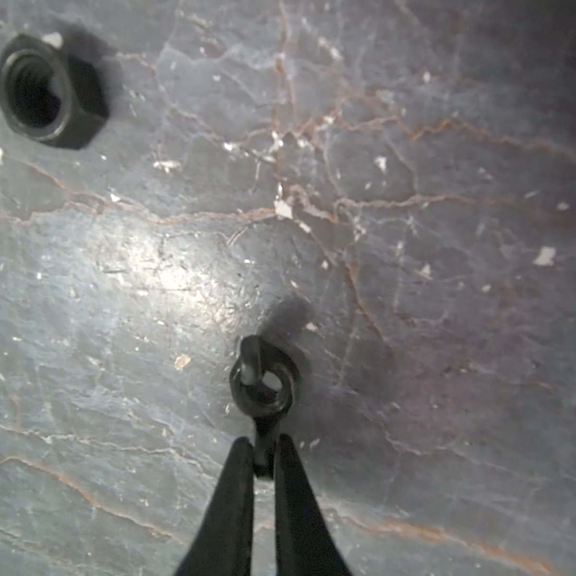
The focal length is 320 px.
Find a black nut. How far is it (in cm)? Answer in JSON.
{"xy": [46, 85], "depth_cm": 8.2}
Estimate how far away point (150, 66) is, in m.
0.08
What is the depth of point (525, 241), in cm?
7.8
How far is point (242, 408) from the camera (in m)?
0.10
